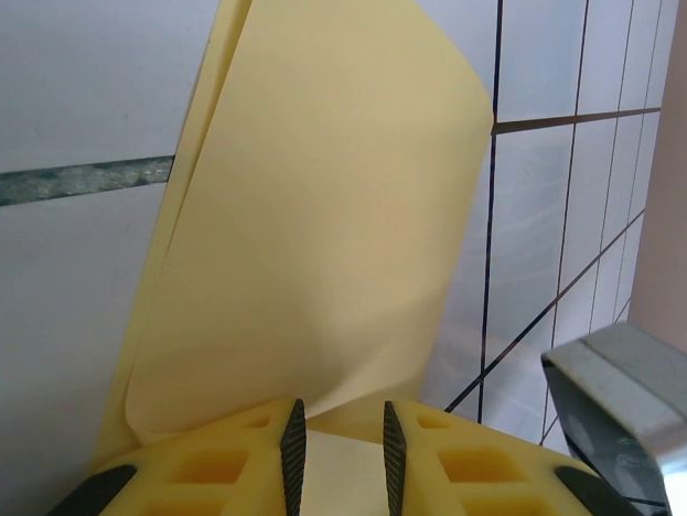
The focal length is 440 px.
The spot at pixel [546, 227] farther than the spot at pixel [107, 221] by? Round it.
6 inches
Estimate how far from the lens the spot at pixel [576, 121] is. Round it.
9 inches
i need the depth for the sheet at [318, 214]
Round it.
4 inches
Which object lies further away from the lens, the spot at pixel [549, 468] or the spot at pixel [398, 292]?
the spot at pixel [398, 292]
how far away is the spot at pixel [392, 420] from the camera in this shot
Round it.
3 inches
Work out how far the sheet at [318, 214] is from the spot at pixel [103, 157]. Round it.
2 inches
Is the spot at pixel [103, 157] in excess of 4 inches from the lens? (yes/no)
no
